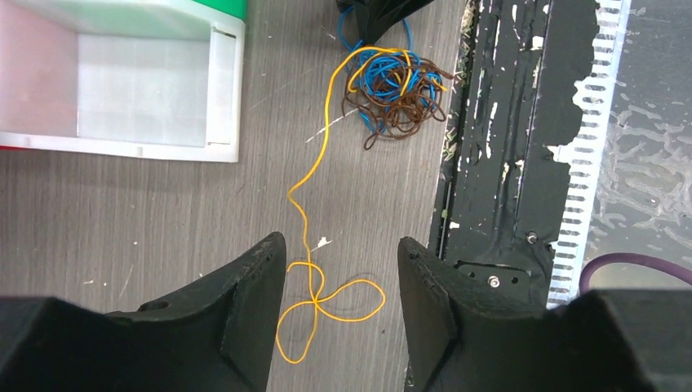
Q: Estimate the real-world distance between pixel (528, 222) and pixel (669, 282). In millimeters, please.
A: 141 millimeters.
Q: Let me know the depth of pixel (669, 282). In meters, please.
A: 0.322 meters.
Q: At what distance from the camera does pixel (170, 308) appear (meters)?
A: 0.070 meters.
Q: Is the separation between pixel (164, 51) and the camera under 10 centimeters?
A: No.
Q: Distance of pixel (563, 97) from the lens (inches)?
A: 12.3 inches.
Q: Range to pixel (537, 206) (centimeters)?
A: 32.3 centimeters.
